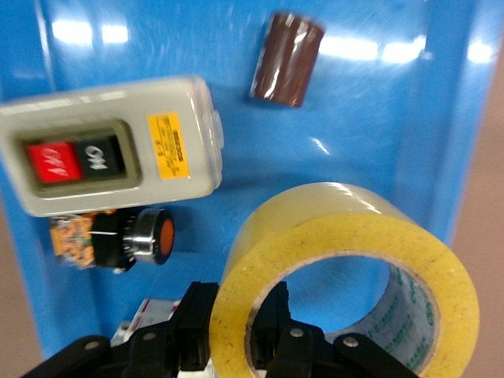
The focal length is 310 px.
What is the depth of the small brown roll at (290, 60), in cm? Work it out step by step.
True size ≈ 2.9 cm
Edge pixels: (261, 51), (313, 67)
Apparent size = √((313 − 261)² + (67 − 51)²) = 54 px
Distance from the camera = focal length × true size / apparent size = 310 × 2.9 / 54 = 16.6 cm
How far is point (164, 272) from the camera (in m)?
0.225
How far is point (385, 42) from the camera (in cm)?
17.3
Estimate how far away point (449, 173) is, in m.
0.170
